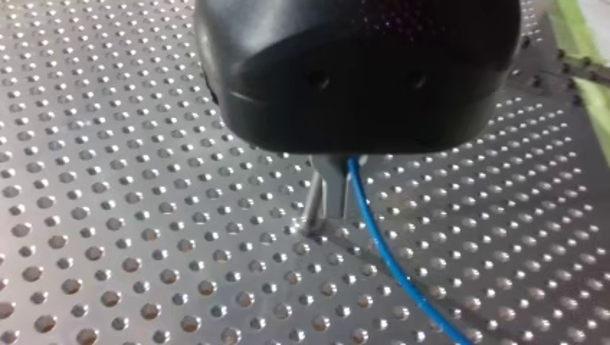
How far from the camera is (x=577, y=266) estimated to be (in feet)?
0.921

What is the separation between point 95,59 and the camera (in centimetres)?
33.2

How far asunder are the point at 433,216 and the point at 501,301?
0.064 m

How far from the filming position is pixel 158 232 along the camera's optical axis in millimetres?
241

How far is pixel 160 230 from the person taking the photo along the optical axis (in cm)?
24.1

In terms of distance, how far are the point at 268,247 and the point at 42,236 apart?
11.6 cm

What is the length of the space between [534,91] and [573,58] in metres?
0.112

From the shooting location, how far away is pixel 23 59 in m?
0.313

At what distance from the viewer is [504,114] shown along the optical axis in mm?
381

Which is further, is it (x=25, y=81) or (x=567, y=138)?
(x=567, y=138)

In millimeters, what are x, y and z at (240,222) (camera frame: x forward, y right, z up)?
(255, -40, -21)

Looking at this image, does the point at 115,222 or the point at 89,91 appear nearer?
the point at 115,222

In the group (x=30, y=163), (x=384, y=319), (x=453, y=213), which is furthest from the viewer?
(x=453, y=213)

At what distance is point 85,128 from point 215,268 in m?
0.132

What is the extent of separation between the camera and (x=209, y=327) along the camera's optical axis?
21.0cm

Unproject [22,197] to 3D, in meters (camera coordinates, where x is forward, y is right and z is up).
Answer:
(0.239, -0.157, -0.006)

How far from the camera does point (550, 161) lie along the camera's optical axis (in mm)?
349

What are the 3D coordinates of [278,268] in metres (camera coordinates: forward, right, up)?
(0.239, -0.017, -0.045)

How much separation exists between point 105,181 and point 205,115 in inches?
3.32

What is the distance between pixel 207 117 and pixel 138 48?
0.095 meters

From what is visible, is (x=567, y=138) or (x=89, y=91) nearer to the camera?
(x=89, y=91)

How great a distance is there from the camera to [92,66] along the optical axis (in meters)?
0.323

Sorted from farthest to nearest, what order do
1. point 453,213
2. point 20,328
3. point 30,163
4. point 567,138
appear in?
point 567,138 > point 453,213 > point 30,163 > point 20,328
